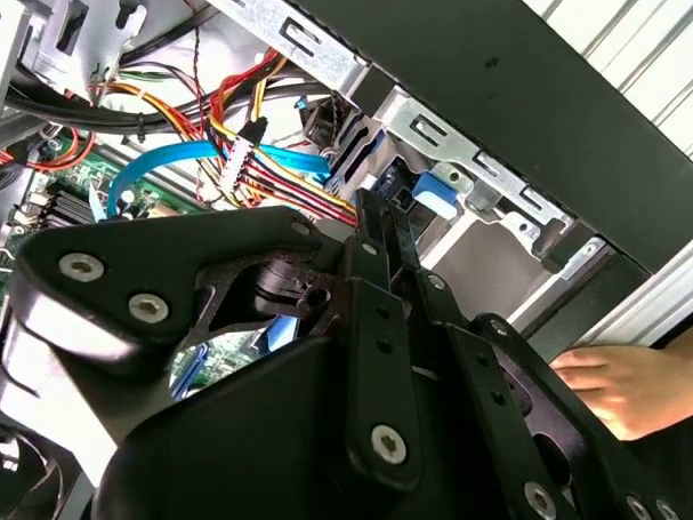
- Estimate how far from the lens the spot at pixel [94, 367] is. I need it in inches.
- around 2.7 in
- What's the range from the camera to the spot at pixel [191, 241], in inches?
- around 3.5 in
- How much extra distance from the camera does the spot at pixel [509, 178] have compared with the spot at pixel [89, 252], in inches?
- around 3.1 in
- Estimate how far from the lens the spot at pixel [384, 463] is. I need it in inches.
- around 2.4 in
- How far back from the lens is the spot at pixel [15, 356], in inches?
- around 2.8 in
